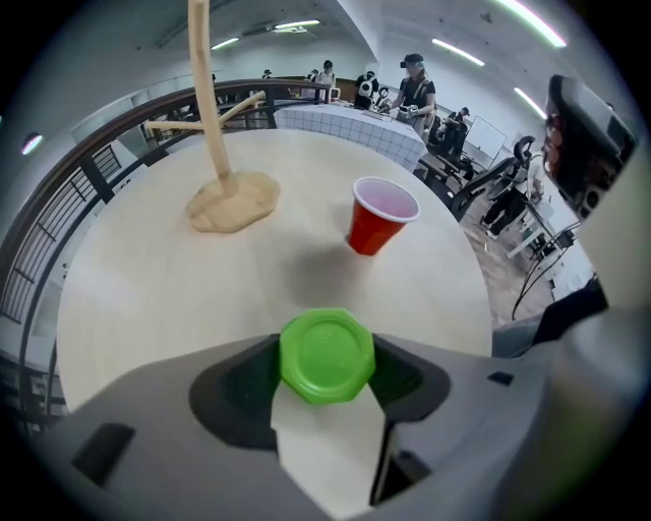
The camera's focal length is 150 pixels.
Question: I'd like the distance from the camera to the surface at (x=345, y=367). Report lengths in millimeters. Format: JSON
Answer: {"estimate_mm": 73}

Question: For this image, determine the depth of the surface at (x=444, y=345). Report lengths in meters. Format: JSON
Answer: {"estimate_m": 0.139}

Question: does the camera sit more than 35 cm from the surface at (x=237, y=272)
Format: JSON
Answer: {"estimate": false}

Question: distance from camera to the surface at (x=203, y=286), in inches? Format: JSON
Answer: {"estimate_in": 5.8}

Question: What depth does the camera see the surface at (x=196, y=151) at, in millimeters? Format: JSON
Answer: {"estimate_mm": 359}

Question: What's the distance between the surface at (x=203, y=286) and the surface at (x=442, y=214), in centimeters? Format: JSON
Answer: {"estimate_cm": 44.3}

